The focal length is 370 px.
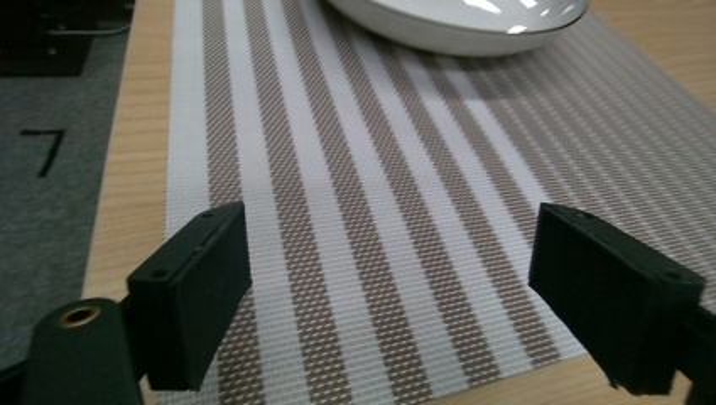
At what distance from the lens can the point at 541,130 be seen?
0.608 ft

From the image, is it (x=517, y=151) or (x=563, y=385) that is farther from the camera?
(x=517, y=151)

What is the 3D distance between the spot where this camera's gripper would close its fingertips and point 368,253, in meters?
0.022

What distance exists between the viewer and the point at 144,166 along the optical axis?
0.454 feet

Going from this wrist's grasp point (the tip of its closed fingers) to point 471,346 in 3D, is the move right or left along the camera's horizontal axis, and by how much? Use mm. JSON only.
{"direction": "right", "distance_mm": 26}

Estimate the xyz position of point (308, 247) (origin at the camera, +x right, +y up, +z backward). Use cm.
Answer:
(-1.7, -1.6, -12.8)

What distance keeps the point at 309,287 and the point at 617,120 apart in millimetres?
193

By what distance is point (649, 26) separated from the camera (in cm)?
28.7

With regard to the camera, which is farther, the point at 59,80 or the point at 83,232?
the point at 59,80

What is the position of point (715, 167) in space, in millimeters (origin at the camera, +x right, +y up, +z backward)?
(184, 17, -187)

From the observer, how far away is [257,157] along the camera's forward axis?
0.489ft

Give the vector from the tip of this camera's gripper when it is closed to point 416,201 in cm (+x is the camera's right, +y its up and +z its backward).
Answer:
(1.3, 0.7, -3.4)

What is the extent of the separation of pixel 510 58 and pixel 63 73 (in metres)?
1.321

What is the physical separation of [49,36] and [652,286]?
5.184ft

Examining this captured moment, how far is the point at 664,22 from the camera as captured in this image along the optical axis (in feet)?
0.970

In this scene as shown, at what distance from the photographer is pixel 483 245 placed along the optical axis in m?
0.138

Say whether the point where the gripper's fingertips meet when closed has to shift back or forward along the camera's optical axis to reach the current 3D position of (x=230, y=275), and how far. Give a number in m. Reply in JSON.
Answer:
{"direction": "back", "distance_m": 0.031}

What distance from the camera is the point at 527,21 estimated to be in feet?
0.787

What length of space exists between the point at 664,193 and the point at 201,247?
0.661ft

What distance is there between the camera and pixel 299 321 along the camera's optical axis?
0.113 meters

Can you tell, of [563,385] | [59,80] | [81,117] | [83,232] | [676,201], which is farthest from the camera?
[59,80]

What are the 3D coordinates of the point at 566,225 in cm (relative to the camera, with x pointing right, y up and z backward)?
(4.7, -0.5, -8.2)

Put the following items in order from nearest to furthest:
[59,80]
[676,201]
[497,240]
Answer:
1. [497,240]
2. [676,201]
3. [59,80]

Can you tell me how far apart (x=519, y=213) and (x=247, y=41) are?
16.2cm

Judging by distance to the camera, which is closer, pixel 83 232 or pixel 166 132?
pixel 166 132

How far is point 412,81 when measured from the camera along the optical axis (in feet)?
0.639

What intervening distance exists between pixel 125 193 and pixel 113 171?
0.49 inches
